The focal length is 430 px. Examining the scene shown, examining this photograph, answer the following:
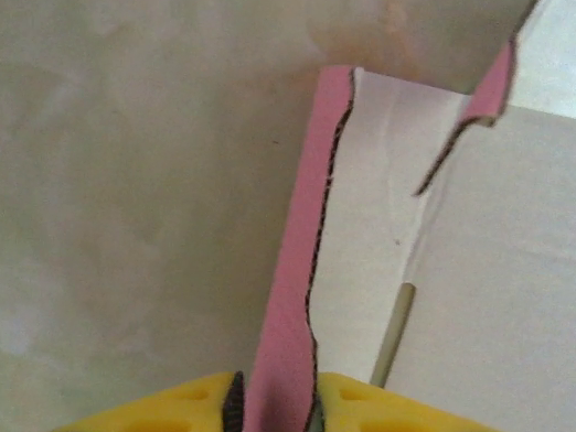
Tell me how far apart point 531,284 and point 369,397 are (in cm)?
5.4

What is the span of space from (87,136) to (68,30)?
0.024 m

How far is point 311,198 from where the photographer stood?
9.3 centimetres

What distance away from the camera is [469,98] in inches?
3.74

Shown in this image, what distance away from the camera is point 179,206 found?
0.349ft

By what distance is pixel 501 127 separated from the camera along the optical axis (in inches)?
3.78

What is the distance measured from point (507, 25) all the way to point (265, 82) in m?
0.051

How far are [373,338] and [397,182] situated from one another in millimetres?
41

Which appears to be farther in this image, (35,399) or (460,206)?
(35,399)

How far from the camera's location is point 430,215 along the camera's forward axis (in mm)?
102

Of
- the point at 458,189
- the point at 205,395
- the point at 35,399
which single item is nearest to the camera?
the point at 205,395

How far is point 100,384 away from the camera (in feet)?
0.400

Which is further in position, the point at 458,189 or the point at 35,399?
the point at 35,399

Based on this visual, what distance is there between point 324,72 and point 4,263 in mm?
98

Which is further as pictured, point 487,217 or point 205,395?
point 487,217

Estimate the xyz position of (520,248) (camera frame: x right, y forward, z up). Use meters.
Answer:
(0.054, 0.102, -0.008)

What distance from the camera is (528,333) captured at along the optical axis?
0.107 meters

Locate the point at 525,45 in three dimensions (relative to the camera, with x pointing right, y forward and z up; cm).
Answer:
(4.9, 9.2, 3.5)

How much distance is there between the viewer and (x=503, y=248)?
10.2 cm

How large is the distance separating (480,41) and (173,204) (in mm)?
77

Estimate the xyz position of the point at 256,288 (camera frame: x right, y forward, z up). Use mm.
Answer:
(-8, 110, -18)

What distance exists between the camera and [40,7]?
0.318ft

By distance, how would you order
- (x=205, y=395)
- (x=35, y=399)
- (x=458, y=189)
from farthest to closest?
(x=35, y=399) > (x=458, y=189) > (x=205, y=395)
